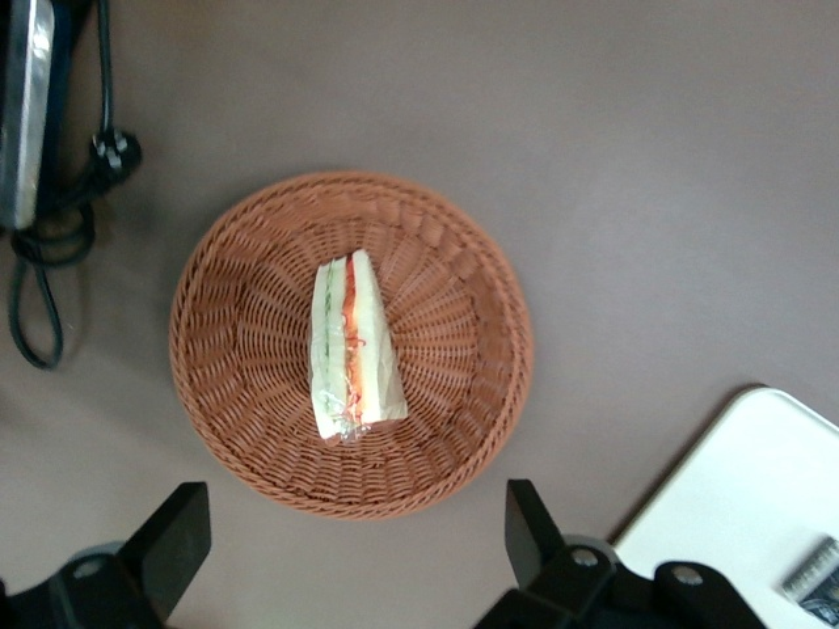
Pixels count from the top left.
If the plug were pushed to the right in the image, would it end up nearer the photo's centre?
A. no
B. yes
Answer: B.
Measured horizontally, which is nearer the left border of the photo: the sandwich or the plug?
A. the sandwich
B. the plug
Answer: B.
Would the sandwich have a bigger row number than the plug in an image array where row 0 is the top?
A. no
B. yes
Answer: B.
